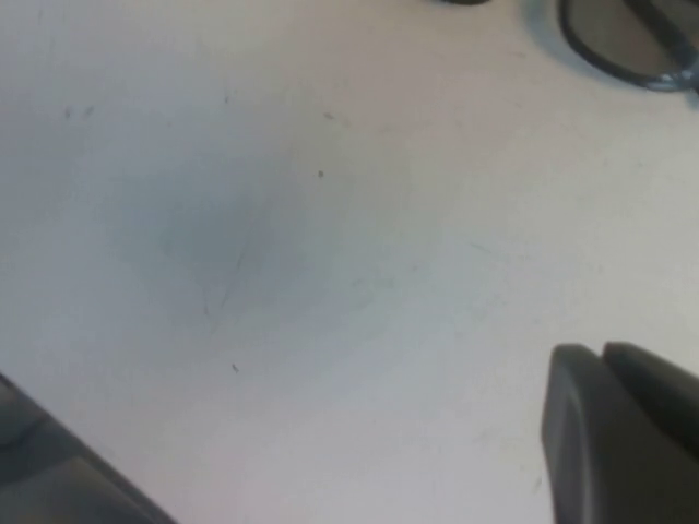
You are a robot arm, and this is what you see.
Measured from the camera, the closer of the spot at <87, 109> and the spot at <429, 137> is the spot at <429, 137>.
The distance between the lens and the spot at <402, 23> is 281 mm.
Comparing the spot at <410, 269> with the spot at <125, 79>, the object at greater depth is the spot at <125, 79>.
The depth of the spot at <301, 467> is 270 mm.
Relative to the camera, the spot at <511, 211> sits at a depth of 260 mm.
The spot at <429, 137> lies at a distance from the spot at <410, 269> of about 55 mm.
The distance of the spot at <125, 79> from the spot at <301, 467> is about 195 mm.
